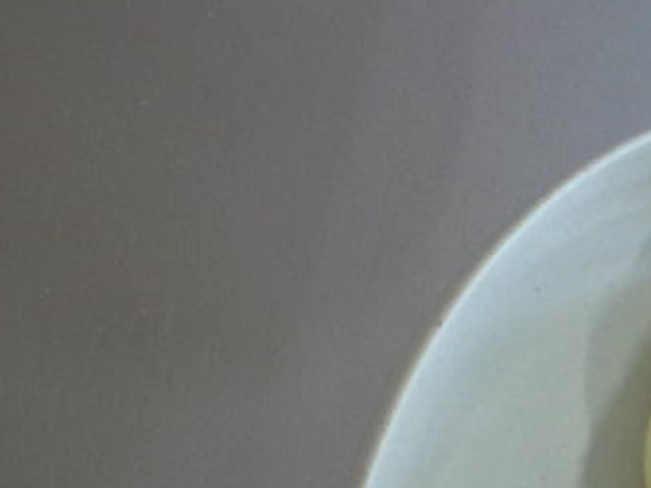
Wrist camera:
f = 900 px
(1) Say how much deeper the spot at column 226, row 2 sits than the spot at column 537, row 253.
Solution: 129 millimetres
(2) Estimate how far from the lens the spot at column 461, row 426 is.
Solution: 179 millimetres
(3) Compared with the spot at column 471, row 440, is the spot at column 525, row 45 farther from the camera?
Solution: Yep
(4) Distance of the spot at column 529, row 74 from the lens?
Solution: 370 millimetres
